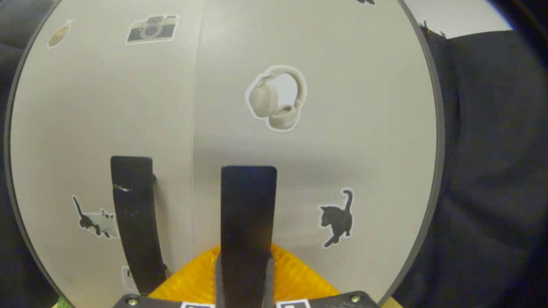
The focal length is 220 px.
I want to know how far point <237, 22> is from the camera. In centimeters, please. Roughly 14 cm from the viewpoint.
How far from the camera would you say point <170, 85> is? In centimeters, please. Looks like 14 cm.
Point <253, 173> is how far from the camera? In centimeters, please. Point <253, 173> sits about 11 cm away.
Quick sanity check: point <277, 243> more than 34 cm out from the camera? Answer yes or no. no
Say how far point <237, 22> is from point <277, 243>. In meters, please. approx 0.20 m
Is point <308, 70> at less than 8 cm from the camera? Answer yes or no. no
